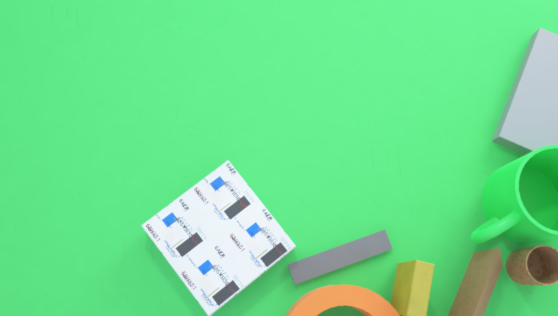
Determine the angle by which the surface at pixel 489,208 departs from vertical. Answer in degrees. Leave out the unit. 0
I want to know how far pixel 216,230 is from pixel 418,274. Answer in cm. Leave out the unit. 17.6
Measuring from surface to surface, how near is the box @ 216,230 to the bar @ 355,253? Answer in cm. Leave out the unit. 0.8
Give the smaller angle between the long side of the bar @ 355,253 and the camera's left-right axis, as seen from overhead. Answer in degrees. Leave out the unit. 20
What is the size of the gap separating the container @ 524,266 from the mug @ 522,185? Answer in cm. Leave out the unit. 0.5
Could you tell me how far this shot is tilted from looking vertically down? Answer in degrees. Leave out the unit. 13
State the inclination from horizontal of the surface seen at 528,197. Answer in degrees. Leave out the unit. 0
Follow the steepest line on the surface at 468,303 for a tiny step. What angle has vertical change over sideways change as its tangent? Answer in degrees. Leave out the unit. 90
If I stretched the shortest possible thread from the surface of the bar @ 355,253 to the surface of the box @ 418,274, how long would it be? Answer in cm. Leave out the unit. 1.4
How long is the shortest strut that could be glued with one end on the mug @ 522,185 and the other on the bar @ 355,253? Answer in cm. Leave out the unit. 7.0
